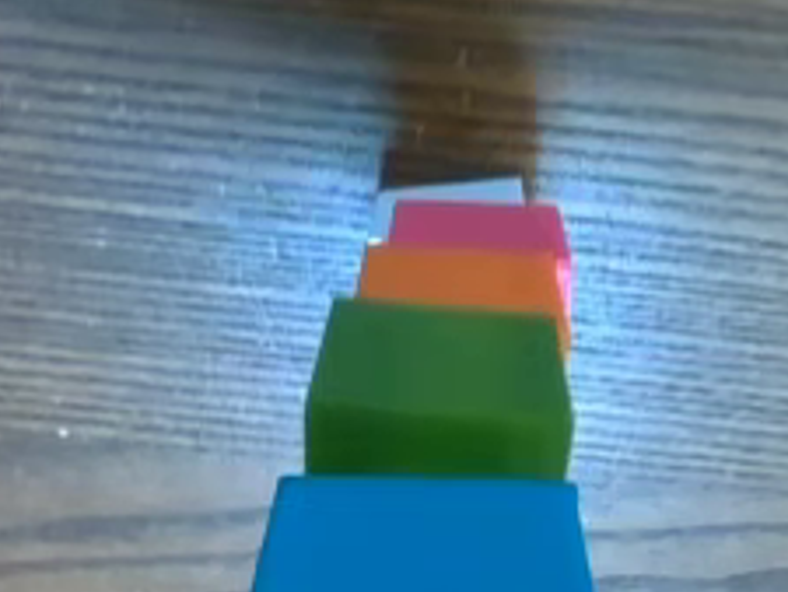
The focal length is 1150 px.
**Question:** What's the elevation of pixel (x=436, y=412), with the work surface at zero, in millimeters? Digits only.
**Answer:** 100

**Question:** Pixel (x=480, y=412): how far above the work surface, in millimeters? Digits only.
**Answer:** 100

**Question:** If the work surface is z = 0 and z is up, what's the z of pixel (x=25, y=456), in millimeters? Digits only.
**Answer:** 0

